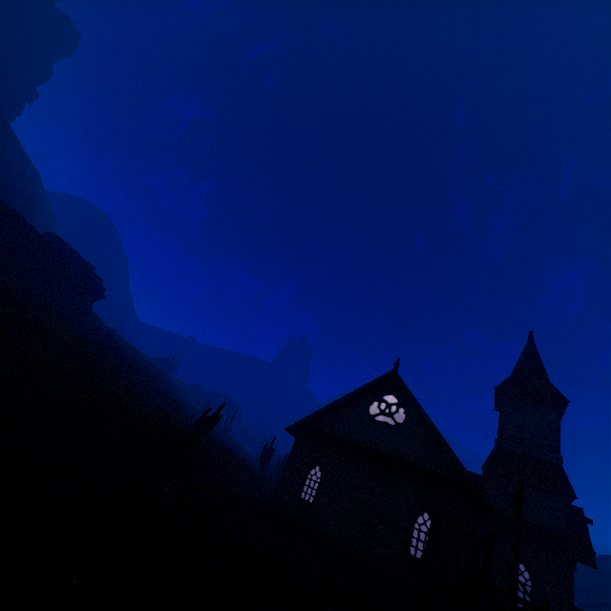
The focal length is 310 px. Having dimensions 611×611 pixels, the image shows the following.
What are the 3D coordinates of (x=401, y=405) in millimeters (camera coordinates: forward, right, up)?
(17703, 5560, -5781)

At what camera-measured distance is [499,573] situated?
16.2 metres

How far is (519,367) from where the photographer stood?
23.0 m

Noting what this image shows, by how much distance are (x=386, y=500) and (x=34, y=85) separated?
272 ft

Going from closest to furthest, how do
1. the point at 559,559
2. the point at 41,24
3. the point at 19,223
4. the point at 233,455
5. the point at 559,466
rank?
the point at 559,559 < the point at 559,466 < the point at 233,455 < the point at 19,223 < the point at 41,24

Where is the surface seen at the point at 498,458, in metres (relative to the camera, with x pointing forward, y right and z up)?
(19.31, 12.22, -9.69)

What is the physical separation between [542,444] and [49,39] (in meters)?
91.1

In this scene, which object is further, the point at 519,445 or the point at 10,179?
the point at 10,179

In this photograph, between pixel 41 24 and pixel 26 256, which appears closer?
pixel 26 256

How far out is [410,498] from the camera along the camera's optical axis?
14.9 meters

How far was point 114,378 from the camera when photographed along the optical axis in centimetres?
2072

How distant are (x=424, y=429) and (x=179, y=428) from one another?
13.8 metres

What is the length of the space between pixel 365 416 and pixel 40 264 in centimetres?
3269

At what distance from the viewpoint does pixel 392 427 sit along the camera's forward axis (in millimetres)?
17266

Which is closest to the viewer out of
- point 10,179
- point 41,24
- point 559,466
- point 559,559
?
point 559,559

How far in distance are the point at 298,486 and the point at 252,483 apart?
903 cm

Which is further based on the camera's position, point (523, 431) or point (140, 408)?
point (523, 431)

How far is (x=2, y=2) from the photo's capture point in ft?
165

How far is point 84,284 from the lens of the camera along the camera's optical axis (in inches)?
1426

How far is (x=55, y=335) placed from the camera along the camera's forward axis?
61.8ft

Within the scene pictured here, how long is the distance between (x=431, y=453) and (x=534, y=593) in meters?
8.46

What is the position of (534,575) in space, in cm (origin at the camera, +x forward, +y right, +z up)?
(1571, 1176, -1387)

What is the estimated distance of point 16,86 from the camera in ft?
171
